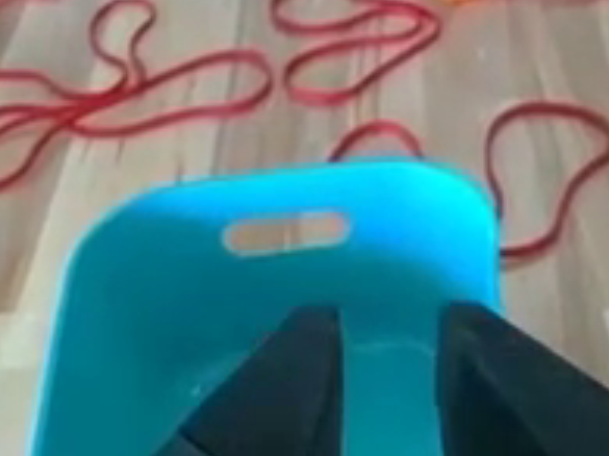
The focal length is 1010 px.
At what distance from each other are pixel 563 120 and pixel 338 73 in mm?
90

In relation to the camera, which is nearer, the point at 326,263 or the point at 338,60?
the point at 326,263

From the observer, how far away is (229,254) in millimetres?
274

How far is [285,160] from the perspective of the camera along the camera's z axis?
0.36m

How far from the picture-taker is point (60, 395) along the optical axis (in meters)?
0.22

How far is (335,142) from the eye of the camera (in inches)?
14.26

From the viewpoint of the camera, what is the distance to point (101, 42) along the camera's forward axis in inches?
17.05

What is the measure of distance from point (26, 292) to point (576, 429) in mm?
273

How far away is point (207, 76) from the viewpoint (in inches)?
15.86

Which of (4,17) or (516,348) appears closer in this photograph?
(516,348)

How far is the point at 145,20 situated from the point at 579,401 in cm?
38.7

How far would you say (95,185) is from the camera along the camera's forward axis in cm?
36.1

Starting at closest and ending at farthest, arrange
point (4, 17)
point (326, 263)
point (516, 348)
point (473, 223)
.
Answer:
point (516, 348), point (473, 223), point (326, 263), point (4, 17)

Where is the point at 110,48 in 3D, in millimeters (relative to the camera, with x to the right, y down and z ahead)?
(-82, -77, 428)

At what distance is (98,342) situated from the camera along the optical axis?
9.69 inches

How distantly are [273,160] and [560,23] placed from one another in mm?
134

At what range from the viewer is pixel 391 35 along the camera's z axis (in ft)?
1.33

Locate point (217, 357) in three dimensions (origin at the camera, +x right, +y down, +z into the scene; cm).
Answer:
(-2.5, 3.6, 28.8)

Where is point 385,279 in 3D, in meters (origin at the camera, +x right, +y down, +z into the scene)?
(0.022, 0.014, 0.276)

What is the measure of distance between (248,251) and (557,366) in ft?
0.63

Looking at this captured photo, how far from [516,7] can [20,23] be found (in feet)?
0.72

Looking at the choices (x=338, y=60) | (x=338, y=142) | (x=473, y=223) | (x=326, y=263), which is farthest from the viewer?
(x=338, y=60)

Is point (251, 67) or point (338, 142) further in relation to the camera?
point (251, 67)
